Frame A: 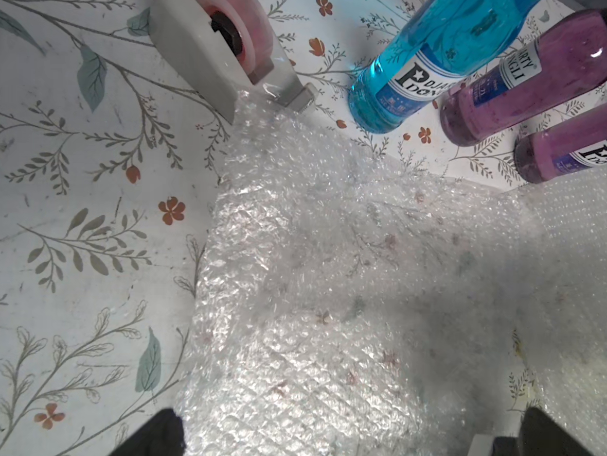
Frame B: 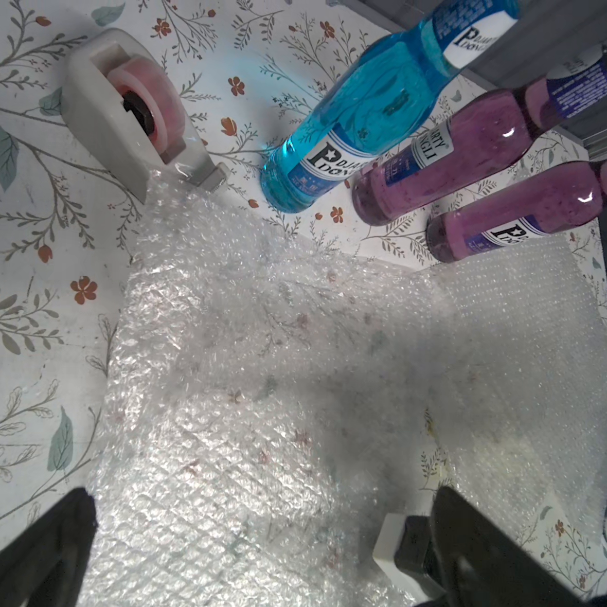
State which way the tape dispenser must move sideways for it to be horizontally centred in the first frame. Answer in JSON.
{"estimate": "right"}
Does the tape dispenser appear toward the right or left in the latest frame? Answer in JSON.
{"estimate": "left"}
